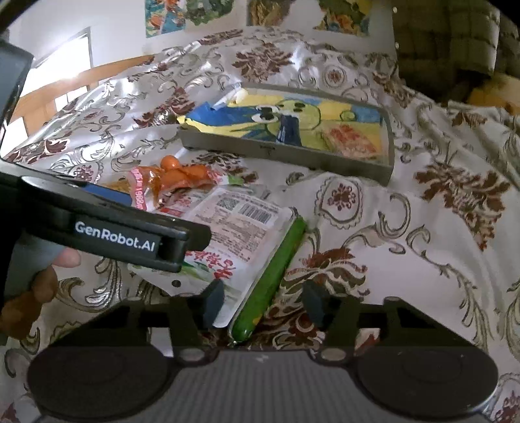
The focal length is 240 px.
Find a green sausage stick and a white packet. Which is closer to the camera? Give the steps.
Green sausage stick: at (273, 277), depth ≈ 19.0 cm
White packet: at (234, 228), depth ≈ 22.9 cm
Depths: 19.0 < 22.9
Closer to the camera: green sausage stick
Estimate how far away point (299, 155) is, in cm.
32.9
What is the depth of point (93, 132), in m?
0.378
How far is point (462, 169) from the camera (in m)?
0.279
